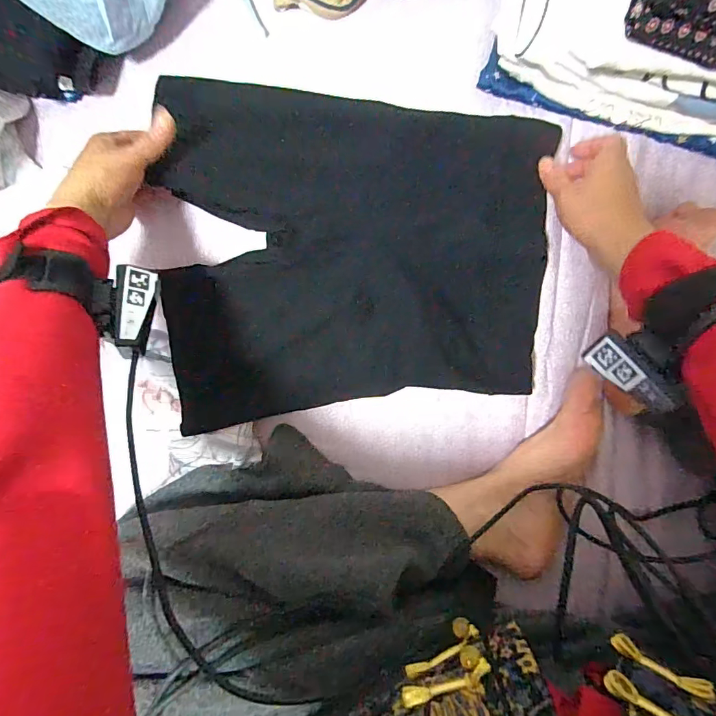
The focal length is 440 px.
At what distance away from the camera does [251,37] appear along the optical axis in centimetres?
41.6

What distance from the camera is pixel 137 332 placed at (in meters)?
0.33

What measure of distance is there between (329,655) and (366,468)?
0.17 meters

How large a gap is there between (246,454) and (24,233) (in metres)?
0.26

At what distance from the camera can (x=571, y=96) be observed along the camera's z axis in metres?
0.39

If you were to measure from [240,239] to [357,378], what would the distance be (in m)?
0.18

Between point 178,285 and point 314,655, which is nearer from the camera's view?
point 314,655

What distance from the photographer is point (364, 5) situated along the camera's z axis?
0.40 m

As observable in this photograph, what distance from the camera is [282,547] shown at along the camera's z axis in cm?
36.9

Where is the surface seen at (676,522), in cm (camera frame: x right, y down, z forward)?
(31.3, 16.2, 43.0)

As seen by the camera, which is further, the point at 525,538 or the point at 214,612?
the point at 525,538

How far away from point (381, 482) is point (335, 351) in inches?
5.61

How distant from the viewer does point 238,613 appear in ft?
1.08

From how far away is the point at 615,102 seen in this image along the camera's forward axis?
395 mm

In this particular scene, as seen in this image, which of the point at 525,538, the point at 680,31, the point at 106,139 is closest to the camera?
the point at 680,31

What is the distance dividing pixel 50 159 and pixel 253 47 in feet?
0.82

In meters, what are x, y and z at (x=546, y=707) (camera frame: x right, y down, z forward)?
(0.077, 0.143, 0.178)

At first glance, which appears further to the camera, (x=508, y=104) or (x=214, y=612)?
(x=508, y=104)

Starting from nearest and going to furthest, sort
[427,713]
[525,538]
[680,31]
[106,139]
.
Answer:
1. [427,713]
2. [680,31]
3. [106,139]
4. [525,538]

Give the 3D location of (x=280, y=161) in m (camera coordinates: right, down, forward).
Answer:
(-0.073, -0.187, 0.415)

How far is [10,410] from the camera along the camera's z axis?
9.61 inches

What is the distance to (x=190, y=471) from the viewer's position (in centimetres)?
43.5

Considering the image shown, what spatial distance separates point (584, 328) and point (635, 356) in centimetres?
13.5
